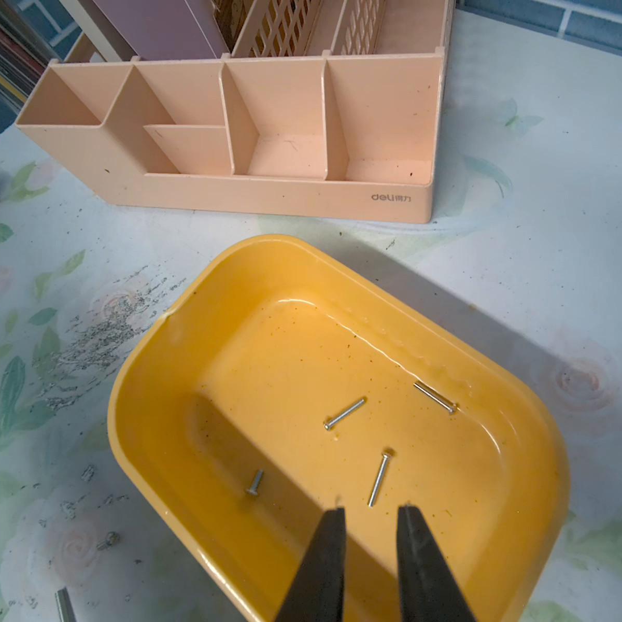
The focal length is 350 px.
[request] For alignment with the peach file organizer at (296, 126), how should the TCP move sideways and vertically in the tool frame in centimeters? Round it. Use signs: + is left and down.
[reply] [+6, -9]
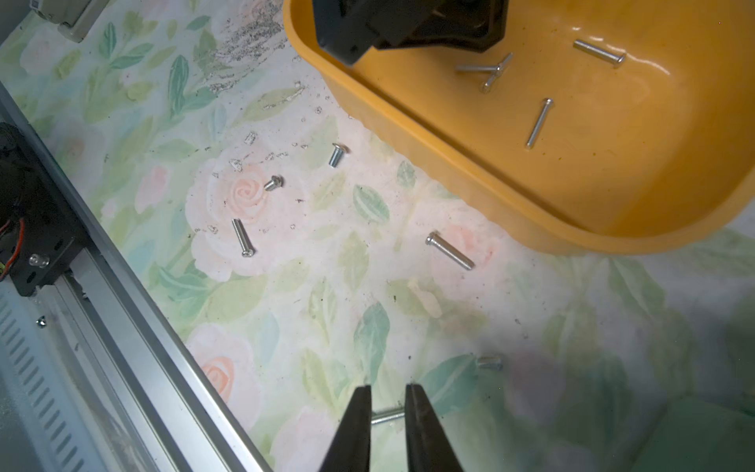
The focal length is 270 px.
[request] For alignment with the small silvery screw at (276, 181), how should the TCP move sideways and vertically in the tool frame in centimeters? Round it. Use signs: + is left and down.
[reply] [+8, -4]
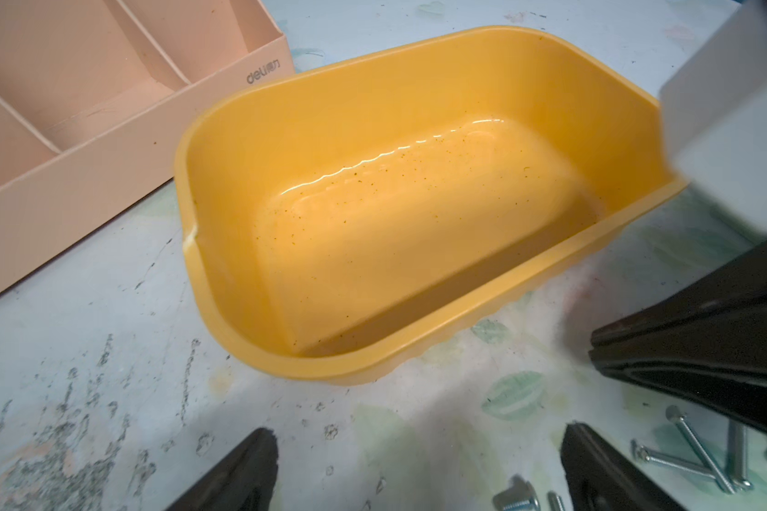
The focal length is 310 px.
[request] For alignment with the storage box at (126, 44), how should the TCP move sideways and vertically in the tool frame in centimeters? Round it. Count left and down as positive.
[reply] [+20, -11]
